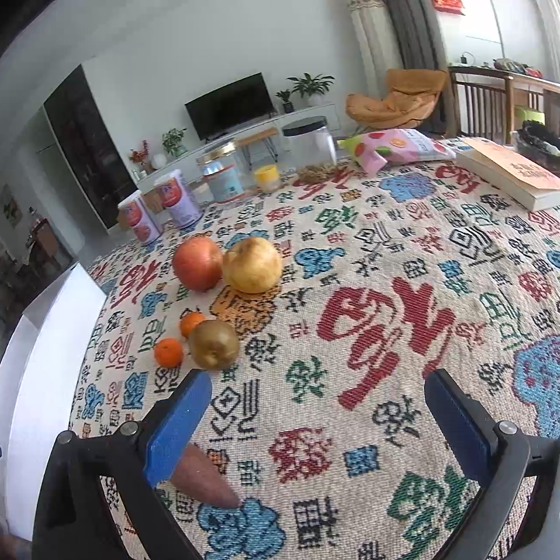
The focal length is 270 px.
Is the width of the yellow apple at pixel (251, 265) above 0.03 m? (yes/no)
yes
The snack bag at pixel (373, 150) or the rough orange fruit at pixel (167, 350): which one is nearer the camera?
Looks like the rough orange fruit.
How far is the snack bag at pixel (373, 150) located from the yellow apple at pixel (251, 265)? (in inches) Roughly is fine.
Best guess: 12 in.
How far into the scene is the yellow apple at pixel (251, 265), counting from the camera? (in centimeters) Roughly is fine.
Approximately 26 cm.
